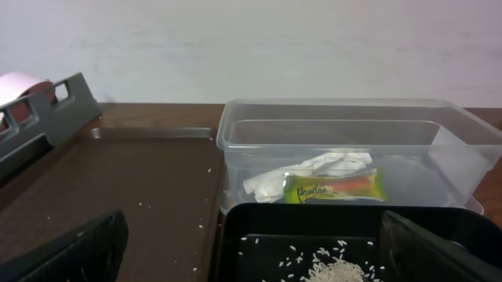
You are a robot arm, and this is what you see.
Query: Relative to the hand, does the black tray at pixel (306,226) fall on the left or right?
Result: Right
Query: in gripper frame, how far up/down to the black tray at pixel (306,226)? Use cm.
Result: 13.6 cm down
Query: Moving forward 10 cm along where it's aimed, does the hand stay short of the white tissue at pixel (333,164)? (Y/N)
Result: Y
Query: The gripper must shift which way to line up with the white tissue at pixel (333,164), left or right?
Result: Right
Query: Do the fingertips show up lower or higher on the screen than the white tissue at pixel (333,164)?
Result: Lower
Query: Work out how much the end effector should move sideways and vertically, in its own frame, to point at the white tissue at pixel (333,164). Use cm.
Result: 9.4 cm right, 7.2 cm down
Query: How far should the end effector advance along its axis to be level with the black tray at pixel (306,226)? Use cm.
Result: 14.8 cm
